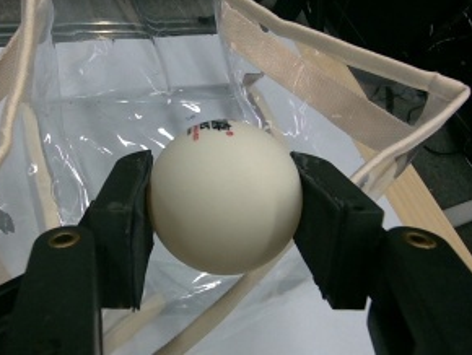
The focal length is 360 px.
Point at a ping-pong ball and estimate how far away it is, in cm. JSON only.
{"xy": [223, 184], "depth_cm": 8.1}
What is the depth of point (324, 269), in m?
0.077
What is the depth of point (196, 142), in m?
0.089
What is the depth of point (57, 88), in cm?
33.6
